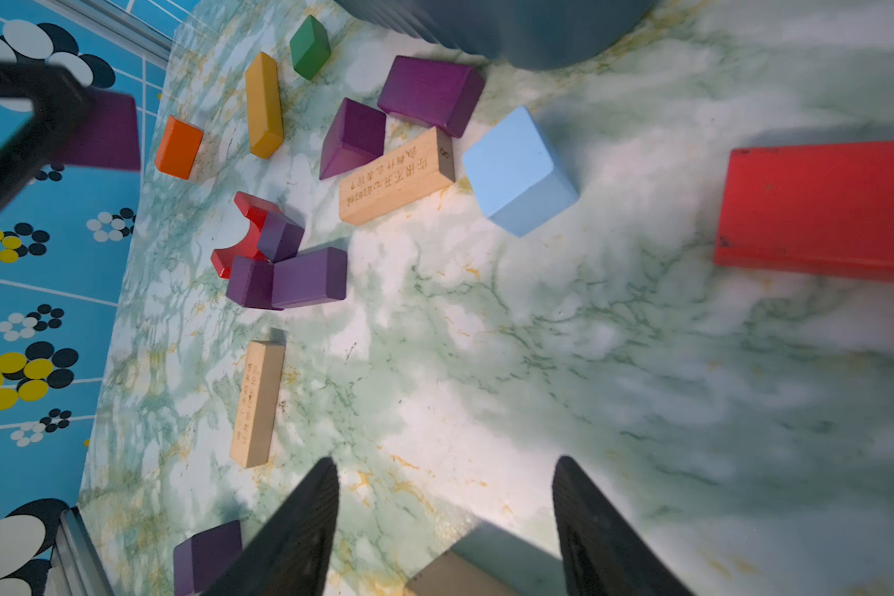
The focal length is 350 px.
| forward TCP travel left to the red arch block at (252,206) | 17.8 cm |
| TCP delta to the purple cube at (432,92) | Left: 0.4 cm, up: 8.8 cm, forward: 13.3 cm |
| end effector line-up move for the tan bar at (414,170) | Left: 1.2 cm, up: 5.6 cm |
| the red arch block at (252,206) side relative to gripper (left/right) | Left |
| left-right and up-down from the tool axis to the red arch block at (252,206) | Left: 13.2 cm, up: 2.1 cm |
